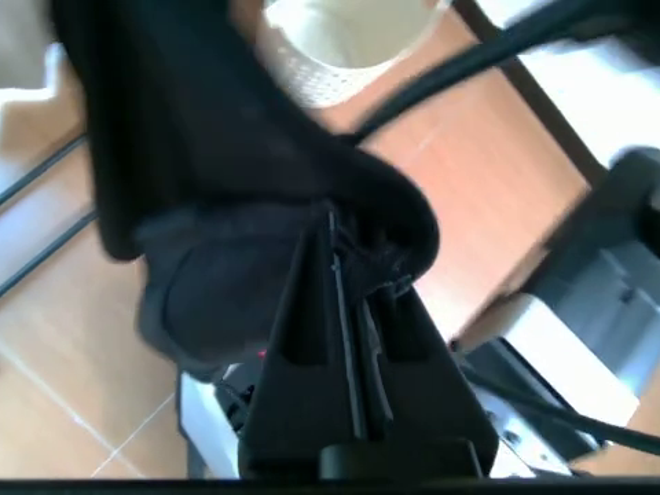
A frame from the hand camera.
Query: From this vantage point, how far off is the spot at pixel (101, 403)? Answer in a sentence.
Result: Measured from the camera, the spot at pixel (101, 403) is 1.04 metres away.
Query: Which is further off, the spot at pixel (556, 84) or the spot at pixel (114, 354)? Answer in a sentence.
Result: Of the spot at pixel (556, 84) and the spot at pixel (114, 354), the more distant from the viewpoint is the spot at pixel (556, 84).
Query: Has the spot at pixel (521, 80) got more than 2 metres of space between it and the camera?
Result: Nope.
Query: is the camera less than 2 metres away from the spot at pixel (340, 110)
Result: Yep.
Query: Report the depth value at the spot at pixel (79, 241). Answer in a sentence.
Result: Seen from the camera, the spot at pixel (79, 241) lies at a depth of 1.05 metres.
